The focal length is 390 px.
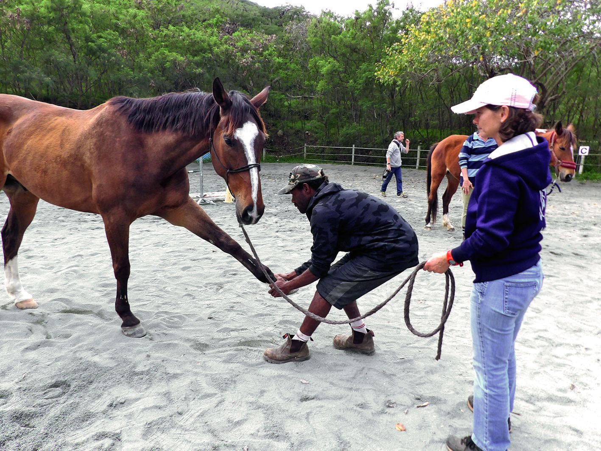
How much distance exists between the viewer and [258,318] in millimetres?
3541

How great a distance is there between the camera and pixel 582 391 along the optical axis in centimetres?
250

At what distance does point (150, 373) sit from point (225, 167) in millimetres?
1483

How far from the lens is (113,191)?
298 centimetres

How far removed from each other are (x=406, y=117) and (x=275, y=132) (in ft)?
27.7

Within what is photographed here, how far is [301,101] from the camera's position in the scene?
25.3 metres

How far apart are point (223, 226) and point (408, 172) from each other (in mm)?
12325

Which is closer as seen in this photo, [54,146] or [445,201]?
[54,146]

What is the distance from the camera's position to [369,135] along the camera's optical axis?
902 inches

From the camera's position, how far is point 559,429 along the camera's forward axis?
215 cm

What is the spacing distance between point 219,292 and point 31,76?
17137mm

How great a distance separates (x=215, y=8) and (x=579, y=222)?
2778 centimetres

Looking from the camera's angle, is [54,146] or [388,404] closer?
[388,404]

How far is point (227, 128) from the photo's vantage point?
8.78 ft

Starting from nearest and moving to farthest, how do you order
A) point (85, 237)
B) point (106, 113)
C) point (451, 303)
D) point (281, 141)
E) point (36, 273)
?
point (451, 303) → point (106, 113) → point (36, 273) → point (85, 237) → point (281, 141)

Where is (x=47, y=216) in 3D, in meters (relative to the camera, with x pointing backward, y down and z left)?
(-7.64, -0.18, 4.92)

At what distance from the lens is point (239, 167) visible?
2648mm

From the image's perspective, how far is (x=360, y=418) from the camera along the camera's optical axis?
223 centimetres

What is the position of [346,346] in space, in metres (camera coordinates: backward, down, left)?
(-3.02, 0.93, -0.35)

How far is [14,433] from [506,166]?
8.90 ft

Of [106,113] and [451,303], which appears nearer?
[451,303]

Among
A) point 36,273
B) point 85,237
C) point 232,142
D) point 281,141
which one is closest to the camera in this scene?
point 232,142

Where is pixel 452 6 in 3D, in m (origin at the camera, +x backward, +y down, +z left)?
(-11.51, -6.42, -4.45)
